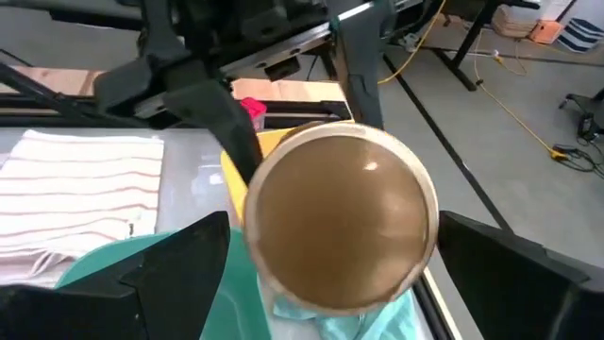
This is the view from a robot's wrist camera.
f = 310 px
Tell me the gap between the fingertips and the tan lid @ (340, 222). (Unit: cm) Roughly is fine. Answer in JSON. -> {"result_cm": 1}
